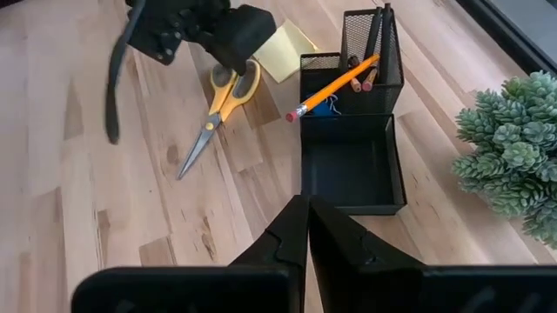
For the scissors at pixel <216, 108> versus the organizer at pixel <352, 130>, closer to the camera is the organizer.
The Euclidean distance from the organizer at pixel <352, 130> to the scissors at pixel <216, 108> measures 18.3 cm.
Between the spot at <230, 249> and the spot at <204, 65>, the more distant from the lens is the spot at <204, 65>.
